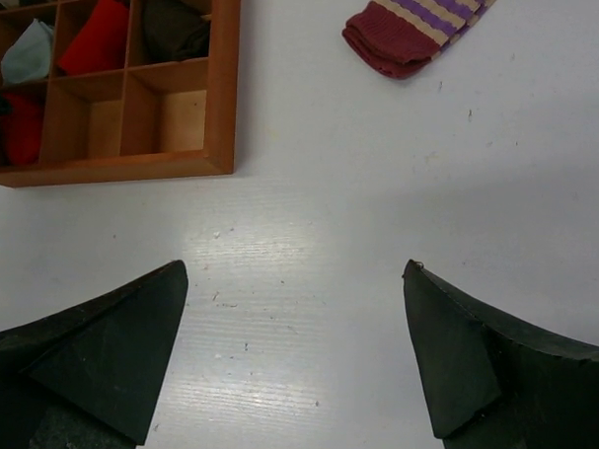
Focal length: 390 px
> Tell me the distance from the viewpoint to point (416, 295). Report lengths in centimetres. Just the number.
13.0
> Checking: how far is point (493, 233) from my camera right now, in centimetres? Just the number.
29.9
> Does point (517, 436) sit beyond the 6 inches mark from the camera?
no
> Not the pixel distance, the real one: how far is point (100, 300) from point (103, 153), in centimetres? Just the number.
33.8
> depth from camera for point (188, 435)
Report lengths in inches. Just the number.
13.1
